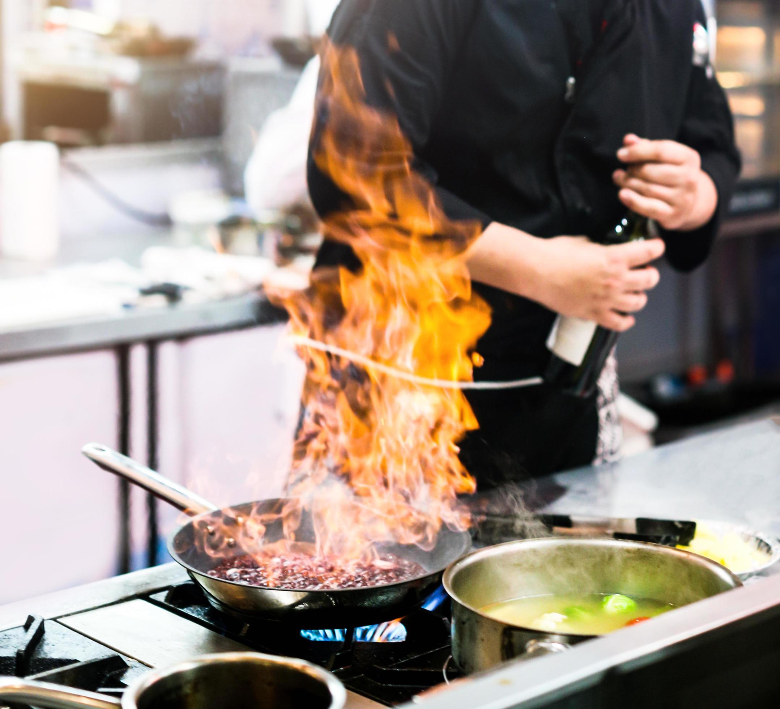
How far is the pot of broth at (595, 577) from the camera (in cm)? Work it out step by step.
Edges: (452, 657), (735, 575)
Physical size: about 33.9 cm
Size in pixels = sqrt((735 - 452)^2 + (657 - 575)^2) = 295 px
Focal length: about 2550 px
Distance from the camera = focal length * physical size / size in pixels = 2550 * 33.9 / 295 = 293.0 cm
